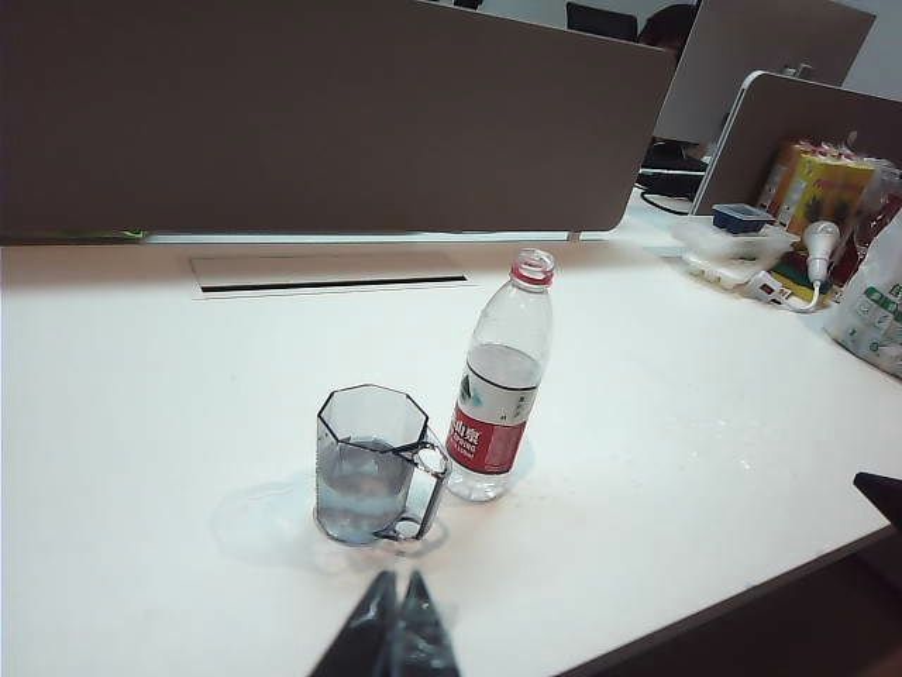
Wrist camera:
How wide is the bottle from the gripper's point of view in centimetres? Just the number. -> 6.1
